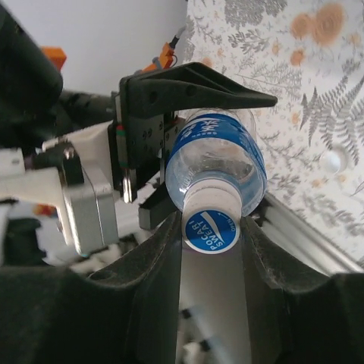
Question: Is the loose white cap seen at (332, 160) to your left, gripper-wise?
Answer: No.

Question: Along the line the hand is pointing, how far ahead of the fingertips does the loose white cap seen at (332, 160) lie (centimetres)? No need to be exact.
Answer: 19

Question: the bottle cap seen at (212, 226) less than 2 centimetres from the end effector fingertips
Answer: Yes.

